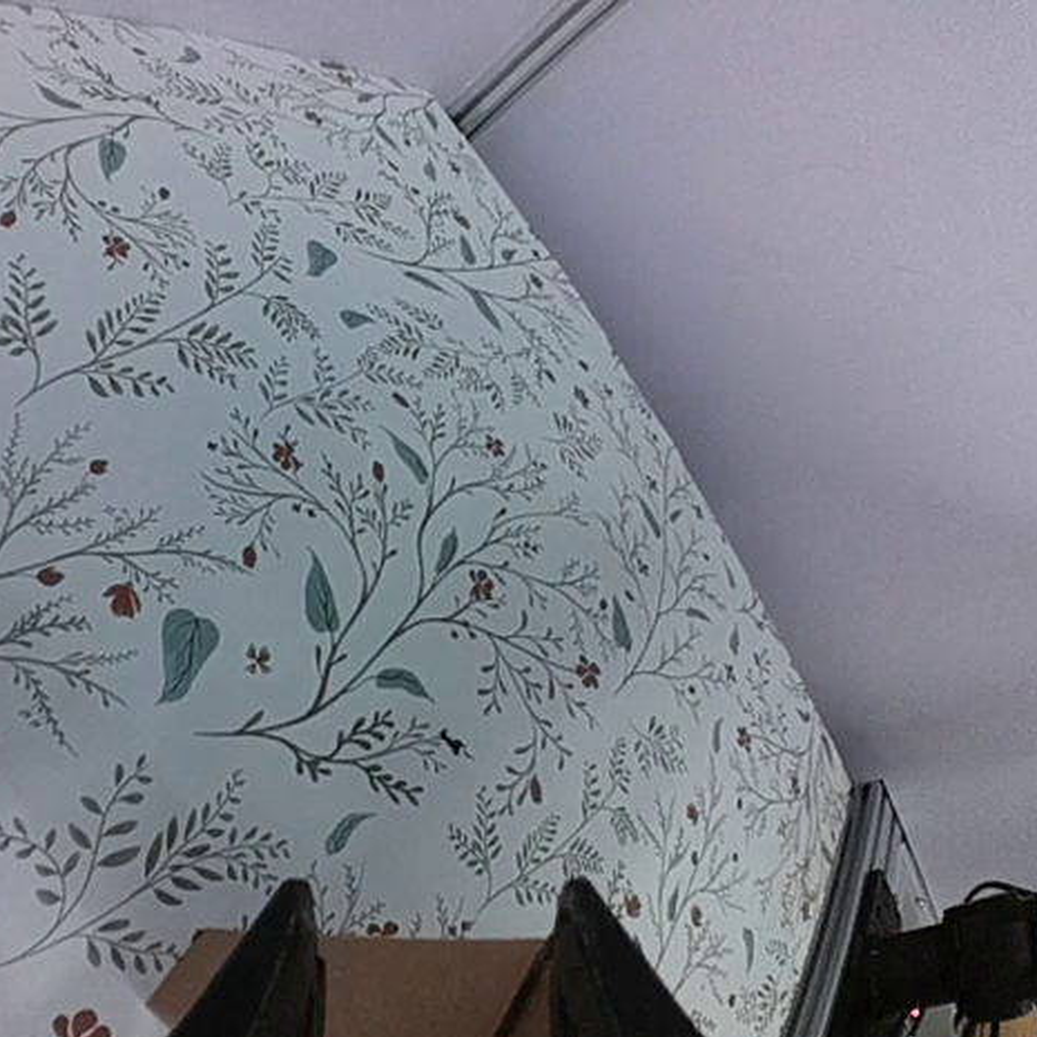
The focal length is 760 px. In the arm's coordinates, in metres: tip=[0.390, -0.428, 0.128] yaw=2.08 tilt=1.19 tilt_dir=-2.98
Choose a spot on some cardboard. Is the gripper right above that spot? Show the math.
Cardboard: at (427, 1004)
Spot straight below the gripper: (120, 933)
Error right in the picture ≈ 0.011 m
Error up in the picture ≈ -0.013 m
Picture right, in the arm's axes = (cos(yaw), sin(yaw)) = (cos(2.08), sin(2.08)) = (-0.487, 0.873)
Picture up, in the arm's axes = (-sin(yaw), cos(yaw)) = (-0.873, -0.487)
Move = error right × picture right + error up × picture up = 0.011 × (-0.487, 0.873) + (-0.013) × (-0.873, -0.487) = (0.006, 0.016) m
New position = tip + move = (0.390, -0.428) + (0.006, 0.016) = (0.396, -0.412) m
Distance to move = √(0.006² + 0.016²) = 0.017 m
Lined up (within 0.02 m)? 0.017 < 0.02, so yes
